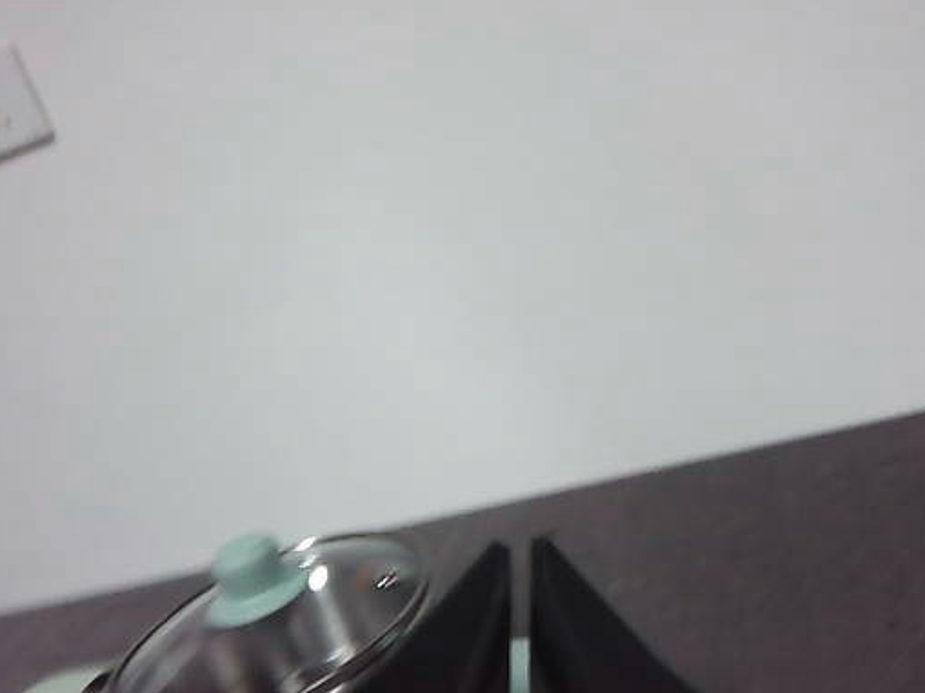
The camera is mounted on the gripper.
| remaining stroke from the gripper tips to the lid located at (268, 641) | 186 millimeters |
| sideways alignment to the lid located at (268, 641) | 108 millimeters to the left |
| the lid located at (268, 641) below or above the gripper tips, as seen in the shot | below |
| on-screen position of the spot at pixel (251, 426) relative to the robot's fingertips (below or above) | above |
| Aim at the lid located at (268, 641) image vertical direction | down |
